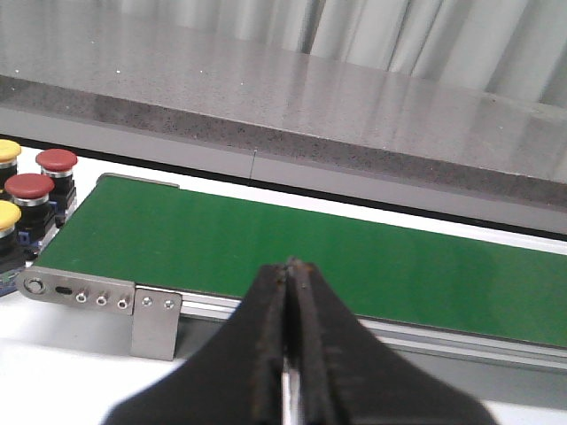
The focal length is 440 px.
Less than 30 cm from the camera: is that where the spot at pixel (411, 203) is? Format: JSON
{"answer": false}
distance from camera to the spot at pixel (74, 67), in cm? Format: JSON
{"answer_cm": 63.0}
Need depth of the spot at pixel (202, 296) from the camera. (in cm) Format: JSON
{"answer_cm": 33.0}
